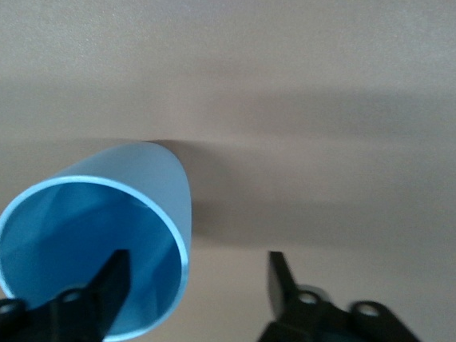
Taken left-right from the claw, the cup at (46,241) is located 7 centimetres to the left.
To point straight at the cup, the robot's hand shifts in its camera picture up.
